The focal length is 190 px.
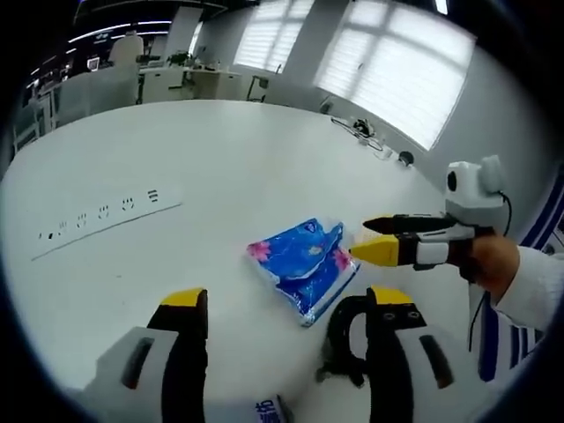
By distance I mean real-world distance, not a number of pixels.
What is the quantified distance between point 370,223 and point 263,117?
601mm

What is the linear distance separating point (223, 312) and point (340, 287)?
144 millimetres

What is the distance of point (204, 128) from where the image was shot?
428 millimetres

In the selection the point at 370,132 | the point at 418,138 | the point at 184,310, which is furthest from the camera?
the point at 418,138

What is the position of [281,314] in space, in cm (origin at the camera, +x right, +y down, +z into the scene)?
(-0.6, 10.8, 17.2)

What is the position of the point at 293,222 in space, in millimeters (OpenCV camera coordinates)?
(8, 18, 280)

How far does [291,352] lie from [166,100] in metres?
2.972

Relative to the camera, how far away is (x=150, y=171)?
0.248 m

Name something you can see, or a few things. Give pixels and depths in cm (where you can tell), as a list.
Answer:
- white table (194,150): 33.4 cm
- white power strip (106,220)

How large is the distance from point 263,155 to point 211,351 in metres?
0.382

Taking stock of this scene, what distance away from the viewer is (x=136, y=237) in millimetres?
165

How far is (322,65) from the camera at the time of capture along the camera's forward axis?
1.929 m

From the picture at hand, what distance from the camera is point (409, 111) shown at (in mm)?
1484

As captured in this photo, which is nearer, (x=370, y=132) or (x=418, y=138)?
(x=370, y=132)

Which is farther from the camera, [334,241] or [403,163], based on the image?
[403,163]

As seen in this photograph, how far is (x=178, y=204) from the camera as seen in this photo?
22.6 centimetres

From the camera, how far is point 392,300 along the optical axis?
0.085m

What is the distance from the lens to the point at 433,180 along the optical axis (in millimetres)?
1504
